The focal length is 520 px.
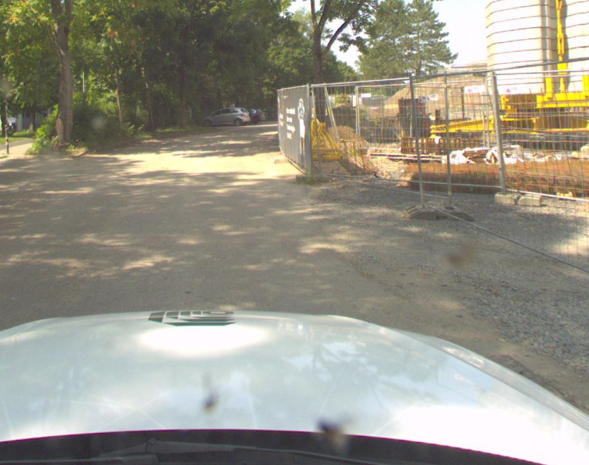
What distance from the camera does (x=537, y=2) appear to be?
45.6ft

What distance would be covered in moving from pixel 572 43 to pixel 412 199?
8.68 meters

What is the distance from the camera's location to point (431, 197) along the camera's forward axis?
923cm

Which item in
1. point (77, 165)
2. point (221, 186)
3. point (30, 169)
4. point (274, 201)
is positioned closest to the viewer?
point (274, 201)

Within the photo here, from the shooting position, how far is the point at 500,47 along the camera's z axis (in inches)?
574

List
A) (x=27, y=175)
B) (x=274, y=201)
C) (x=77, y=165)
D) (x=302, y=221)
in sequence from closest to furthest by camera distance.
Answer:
1. (x=302, y=221)
2. (x=274, y=201)
3. (x=27, y=175)
4. (x=77, y=165)

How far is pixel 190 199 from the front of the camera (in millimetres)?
8741

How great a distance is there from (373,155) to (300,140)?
3.31 meters

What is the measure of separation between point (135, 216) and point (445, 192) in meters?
5.46

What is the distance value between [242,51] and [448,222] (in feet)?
80.2

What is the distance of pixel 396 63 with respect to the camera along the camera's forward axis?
2927 inches

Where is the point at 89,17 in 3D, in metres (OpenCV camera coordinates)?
(-8.23, -8.41, 18.78)

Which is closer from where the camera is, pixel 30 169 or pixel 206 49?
pixel 30 169

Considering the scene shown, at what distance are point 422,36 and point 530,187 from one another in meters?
69.0

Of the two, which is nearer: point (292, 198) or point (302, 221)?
point (302, 221)

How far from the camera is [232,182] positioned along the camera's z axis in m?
10.6

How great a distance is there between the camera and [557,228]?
24.1 feet

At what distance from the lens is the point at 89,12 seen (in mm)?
18441

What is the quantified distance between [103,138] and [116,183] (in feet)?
30.9

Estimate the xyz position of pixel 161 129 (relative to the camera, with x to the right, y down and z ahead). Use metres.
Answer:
(-7.98, -5.91, 30.11)

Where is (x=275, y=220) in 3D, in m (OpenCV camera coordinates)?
(-0.30, -0.16, 7.27)

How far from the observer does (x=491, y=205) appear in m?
8.65

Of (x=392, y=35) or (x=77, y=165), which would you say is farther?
(x=392, y=35)
